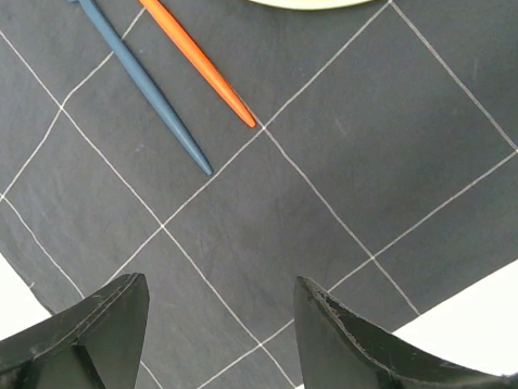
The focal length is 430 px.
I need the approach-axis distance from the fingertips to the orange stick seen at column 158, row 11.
The along-axis distance from the fingertips to the orange stick seen at column 158, row 11 works out to 16.4 cm.
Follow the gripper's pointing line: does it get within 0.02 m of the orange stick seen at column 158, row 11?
No.
